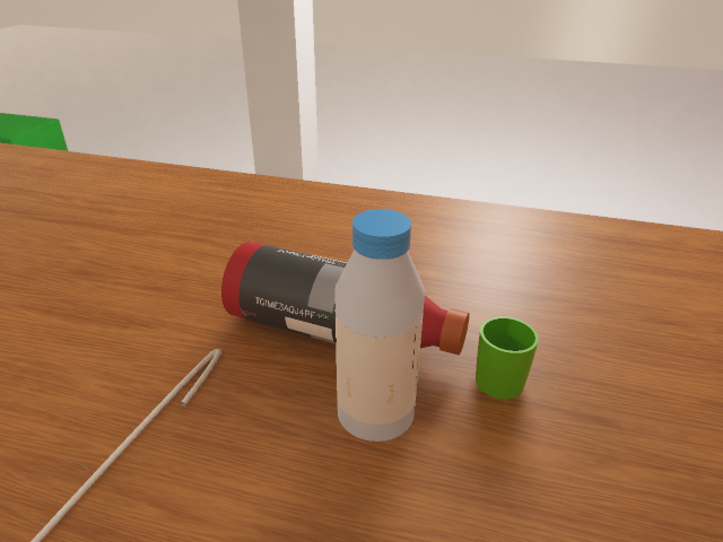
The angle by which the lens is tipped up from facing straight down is 57°.
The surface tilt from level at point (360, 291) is 67°.
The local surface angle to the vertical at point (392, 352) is 0°.
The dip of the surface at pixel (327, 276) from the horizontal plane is 18°.
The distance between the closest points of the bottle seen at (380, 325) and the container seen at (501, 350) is 47 millimetres.
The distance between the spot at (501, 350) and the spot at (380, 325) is 97 millimetres.
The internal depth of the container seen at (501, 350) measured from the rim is 34 millimetres.
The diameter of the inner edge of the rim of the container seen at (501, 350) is 33 millimetres.
